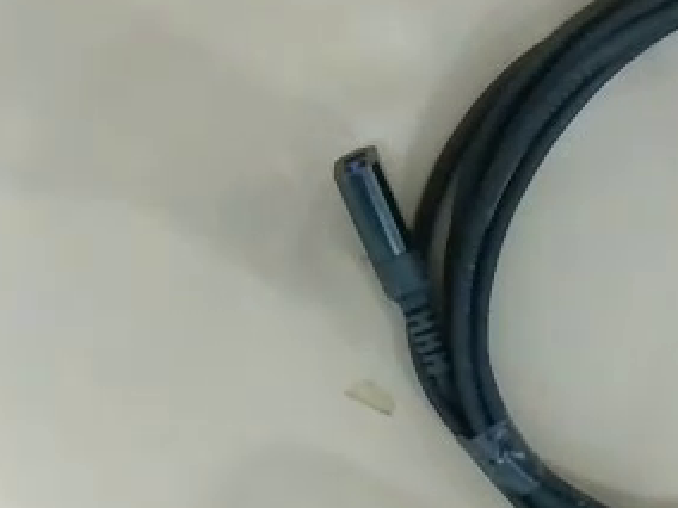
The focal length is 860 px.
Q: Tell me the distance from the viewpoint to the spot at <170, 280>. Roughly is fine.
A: Roughly 8 inches from the viewpoint.
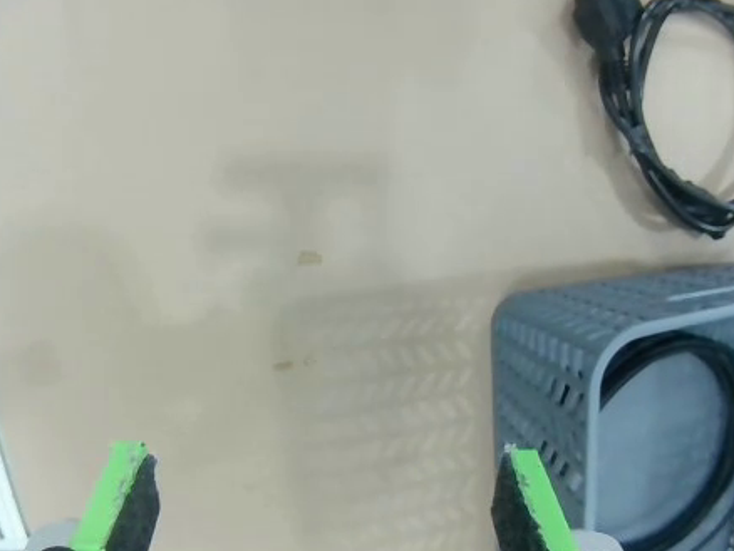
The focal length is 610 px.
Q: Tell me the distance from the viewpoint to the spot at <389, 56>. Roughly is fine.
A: Roughly 12 inches from the viewpoint.
